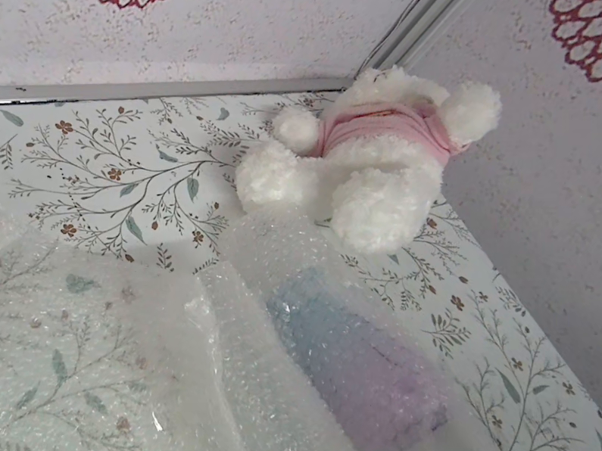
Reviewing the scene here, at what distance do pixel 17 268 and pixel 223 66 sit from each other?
16.27 inches

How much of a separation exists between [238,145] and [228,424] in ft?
1.027

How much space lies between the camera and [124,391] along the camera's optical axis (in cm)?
39.0

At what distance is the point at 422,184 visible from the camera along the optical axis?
0.563 metres

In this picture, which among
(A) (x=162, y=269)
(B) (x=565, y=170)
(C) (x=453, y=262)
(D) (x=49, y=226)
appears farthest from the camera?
(B) (x=565, y=170)

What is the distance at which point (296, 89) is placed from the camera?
787 mm

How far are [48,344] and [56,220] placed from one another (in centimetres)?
11.6

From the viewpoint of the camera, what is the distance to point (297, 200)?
0.529m

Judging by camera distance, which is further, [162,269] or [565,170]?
[565,170]

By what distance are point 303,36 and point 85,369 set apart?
1.752 feet

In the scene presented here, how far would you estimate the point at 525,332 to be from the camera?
703 millimetres

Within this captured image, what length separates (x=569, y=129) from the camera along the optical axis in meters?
0.783

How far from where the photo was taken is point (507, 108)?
2.700ft

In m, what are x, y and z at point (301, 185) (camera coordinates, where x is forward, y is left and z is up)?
(0.533, 0.004, 0.037)

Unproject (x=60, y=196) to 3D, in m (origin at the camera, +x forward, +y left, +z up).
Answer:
(0.449, 0.225, 0.027)

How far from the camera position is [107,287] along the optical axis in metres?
0.428

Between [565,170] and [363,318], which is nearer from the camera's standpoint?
[363,318]
